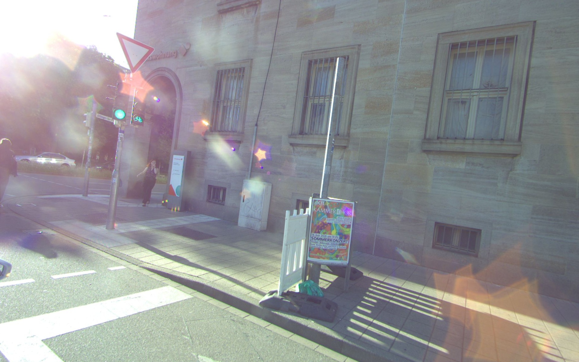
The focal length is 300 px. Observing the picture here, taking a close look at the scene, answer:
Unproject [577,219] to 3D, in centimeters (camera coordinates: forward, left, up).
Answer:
(505, -486, -49)

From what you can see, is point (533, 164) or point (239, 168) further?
point (239, 168)

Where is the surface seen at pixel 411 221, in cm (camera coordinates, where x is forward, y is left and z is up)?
(641, -259, -67)

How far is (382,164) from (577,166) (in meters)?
3.28

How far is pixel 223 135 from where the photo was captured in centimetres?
925

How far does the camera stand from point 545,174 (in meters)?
5.31

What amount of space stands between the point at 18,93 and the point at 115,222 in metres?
34.3

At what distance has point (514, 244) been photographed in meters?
5.47

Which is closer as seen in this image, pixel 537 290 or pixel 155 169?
pixel 537 290

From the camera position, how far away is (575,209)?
506 cm

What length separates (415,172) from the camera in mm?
6419

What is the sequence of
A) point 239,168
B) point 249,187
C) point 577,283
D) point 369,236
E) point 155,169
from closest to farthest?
point 577,283 → point 369,236 → point 249,187 → point 239,168 → point 155,169

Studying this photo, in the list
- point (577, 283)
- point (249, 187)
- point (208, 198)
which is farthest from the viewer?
point (208, 198)

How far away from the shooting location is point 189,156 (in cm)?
972

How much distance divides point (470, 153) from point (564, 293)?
2.74 metres

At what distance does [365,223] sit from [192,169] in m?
6.18

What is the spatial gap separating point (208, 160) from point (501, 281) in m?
8.17

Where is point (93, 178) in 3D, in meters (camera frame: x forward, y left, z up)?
(20.58, 13.63, 0.70)

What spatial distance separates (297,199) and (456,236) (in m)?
3.77

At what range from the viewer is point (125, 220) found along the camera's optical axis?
782 centimetres

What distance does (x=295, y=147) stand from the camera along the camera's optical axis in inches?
316

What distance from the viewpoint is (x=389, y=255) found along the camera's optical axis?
6560mm
